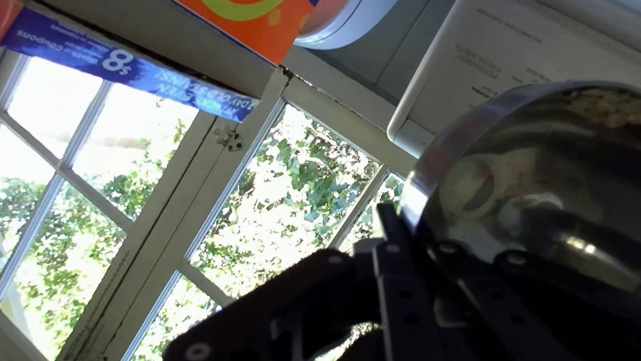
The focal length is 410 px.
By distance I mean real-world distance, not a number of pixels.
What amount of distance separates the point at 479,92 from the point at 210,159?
546mm

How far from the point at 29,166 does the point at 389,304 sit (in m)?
1.18

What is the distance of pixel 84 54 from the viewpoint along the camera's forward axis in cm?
23.8

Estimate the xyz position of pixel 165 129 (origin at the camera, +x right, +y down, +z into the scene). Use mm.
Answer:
(-325, -106, 864)

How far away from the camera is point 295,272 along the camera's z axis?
11.3 centimetres

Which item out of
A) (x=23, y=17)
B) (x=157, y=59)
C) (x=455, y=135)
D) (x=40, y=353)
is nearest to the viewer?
(x=455, y=135)

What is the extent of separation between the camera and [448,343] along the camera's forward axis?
0.09m

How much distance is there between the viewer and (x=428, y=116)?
15.91 inches

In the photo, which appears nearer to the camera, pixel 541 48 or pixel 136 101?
pixel 541 48

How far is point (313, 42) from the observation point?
47.8cm

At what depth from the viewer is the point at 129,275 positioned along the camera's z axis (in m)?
0.86

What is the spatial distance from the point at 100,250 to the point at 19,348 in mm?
341

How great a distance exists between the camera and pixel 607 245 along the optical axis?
174 millimetres

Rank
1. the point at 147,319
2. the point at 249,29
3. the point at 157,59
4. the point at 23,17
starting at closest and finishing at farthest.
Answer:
the point at 23,17, the point at 157,59, the point at 249,29, the point at 147,319

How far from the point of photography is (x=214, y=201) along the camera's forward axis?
78.9cm

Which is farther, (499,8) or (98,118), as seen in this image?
(98,118)

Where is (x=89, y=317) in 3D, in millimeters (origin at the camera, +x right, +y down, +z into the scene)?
(-504, 299, 895)

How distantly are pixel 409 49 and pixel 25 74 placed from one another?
923 millimetres

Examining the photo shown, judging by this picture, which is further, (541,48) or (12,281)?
(12,281)

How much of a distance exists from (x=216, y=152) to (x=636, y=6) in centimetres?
65.2

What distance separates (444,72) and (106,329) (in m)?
0.87

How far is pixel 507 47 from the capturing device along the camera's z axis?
1.174 feet

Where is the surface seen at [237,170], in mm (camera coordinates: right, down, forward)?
(-156, -19, 774)
